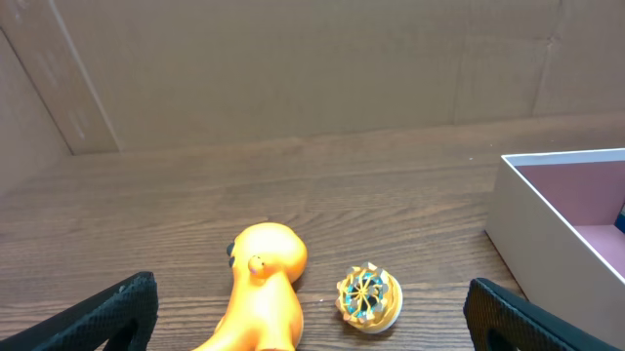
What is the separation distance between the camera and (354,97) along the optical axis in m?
0.572

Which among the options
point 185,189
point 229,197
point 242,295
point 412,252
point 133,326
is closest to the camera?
point 133,326

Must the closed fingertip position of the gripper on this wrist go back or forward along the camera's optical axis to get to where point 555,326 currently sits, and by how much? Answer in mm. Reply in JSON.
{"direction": "back", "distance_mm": 30}

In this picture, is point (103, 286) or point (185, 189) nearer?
point (103, 286)

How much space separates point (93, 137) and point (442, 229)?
26.22 inches

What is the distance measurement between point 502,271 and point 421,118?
35.7 cm

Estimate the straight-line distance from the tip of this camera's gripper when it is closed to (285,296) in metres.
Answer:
0.145

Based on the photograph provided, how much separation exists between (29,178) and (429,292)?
698 mm

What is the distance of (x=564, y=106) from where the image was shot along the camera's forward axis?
57.6 cm

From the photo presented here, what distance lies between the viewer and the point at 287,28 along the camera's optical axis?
0.513 m

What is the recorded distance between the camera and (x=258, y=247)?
271 millimetres

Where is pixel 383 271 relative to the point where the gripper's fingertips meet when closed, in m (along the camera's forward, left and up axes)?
(0.163, -0.058, -0.044)

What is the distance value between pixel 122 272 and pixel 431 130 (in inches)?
20.62

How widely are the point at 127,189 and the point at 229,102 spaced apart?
22.6 cm

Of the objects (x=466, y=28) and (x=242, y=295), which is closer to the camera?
(x=242, y=295)

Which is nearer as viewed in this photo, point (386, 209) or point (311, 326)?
point (311, 326)

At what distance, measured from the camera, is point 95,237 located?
403 mm

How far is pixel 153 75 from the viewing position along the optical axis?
0.559m

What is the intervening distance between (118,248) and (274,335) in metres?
0.278

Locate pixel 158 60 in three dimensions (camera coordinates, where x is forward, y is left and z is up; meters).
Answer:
(0.545, 0.269, 0.201)

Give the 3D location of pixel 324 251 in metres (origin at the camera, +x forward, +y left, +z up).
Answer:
(0.342, -0.012, -0.080)

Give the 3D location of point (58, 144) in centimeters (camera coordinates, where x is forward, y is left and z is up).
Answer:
(63.7, 52.0, 6.5)

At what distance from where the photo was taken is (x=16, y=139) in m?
0.557

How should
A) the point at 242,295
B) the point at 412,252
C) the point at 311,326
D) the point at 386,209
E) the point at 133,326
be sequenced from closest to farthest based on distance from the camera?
the point at 133,326 < the point at 242,295 < the point at 311,326 < the point at 412,252 < the point at 386,209

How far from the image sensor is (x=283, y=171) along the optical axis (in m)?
0.503

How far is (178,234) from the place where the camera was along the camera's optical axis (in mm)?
392

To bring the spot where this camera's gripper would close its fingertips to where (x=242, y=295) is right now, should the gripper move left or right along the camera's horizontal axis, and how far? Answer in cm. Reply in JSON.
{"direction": "left", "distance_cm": 5.0}
